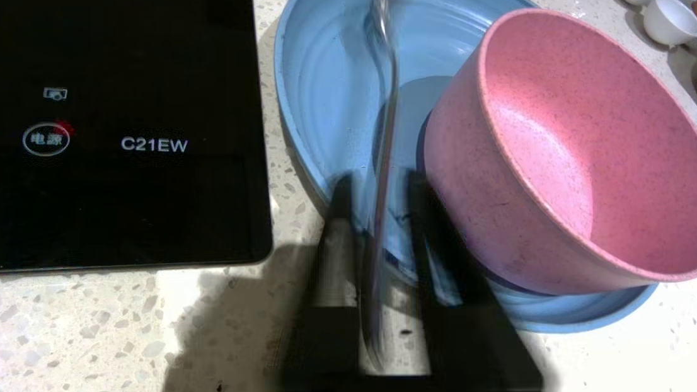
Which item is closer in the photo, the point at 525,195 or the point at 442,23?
the point at 525,195

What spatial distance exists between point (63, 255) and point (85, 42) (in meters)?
0.085

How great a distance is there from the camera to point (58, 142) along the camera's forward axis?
0.138 m

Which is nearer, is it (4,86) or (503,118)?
(4,86)

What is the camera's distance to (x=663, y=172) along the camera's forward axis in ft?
0.601

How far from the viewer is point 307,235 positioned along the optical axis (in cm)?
15.6

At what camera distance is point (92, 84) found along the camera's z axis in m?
0.150

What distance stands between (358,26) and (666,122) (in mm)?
149

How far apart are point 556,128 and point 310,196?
139 mm

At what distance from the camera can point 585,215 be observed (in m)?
0.200

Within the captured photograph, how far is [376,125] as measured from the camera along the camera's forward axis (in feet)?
0.600

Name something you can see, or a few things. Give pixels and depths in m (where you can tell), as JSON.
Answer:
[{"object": "blurred fork", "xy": [384, 154]}, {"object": "counter", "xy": [99, 338]}, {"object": "blue plate", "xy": [320, 91], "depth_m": 0.181}, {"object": "pink bowl", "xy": [571, 154], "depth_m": 0.213}]

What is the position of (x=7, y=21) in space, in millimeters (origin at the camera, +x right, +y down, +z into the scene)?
(-127, -65, 151)

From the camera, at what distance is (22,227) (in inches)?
4.86

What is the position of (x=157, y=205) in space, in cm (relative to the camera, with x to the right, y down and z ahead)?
(-6.5, 0.3, 13.8)

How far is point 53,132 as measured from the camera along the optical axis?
139 mm

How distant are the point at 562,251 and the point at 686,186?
90 mm
